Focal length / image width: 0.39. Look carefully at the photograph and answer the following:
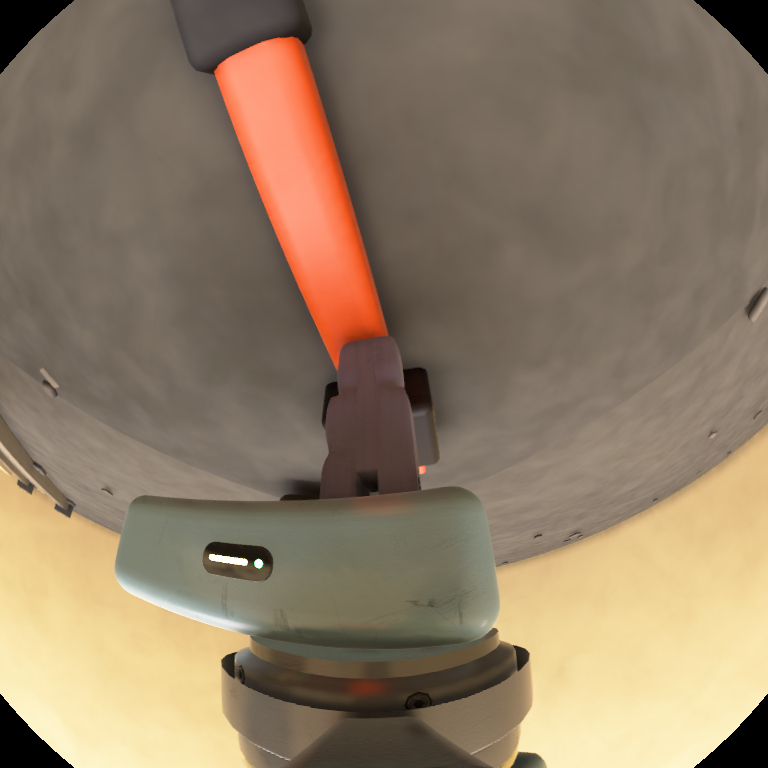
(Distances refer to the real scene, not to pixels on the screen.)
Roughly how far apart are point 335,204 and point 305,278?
27 mm

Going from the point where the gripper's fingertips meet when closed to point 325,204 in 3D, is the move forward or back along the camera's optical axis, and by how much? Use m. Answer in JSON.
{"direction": "back", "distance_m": 0.043}

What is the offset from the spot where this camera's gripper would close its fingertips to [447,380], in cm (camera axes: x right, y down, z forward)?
(4.0, 1.0, 3.8)

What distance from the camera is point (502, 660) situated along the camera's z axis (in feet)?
0.110

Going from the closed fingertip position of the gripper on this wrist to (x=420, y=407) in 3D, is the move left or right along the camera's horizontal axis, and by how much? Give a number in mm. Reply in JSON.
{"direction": "right", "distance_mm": 23}

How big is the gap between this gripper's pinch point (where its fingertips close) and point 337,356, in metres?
0.013

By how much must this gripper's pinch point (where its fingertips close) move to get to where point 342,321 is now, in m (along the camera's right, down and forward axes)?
(-0.009, -0.011, -0.011)

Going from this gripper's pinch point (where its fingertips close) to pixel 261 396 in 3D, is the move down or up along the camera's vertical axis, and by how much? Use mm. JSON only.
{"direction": "down", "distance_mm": 19}

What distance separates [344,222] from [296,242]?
0.053ft

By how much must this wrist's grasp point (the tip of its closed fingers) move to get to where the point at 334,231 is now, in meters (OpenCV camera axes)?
(-0.009, -0.035, -0.036)

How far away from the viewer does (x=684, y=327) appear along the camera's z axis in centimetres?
12.5

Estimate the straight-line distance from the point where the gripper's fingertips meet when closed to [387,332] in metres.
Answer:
0.018

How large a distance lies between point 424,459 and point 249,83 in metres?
0.183

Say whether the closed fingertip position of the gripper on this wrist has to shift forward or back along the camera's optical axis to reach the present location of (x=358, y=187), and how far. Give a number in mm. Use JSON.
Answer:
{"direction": "back", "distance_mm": 34}

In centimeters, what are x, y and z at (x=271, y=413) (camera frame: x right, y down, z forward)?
(-6.9, 1.8, 17.3)

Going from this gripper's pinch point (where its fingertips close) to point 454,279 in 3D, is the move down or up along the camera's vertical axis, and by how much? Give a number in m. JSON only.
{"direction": "up", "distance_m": 0.030}

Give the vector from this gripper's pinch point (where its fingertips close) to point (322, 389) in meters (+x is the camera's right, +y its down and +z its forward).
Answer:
(-0.027, 0.015, 0.040)

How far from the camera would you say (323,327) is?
0.360 ft

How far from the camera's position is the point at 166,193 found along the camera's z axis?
7.4cm

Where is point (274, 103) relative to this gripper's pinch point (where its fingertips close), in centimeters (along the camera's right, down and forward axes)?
(-2.3, -6.2, -6.8)
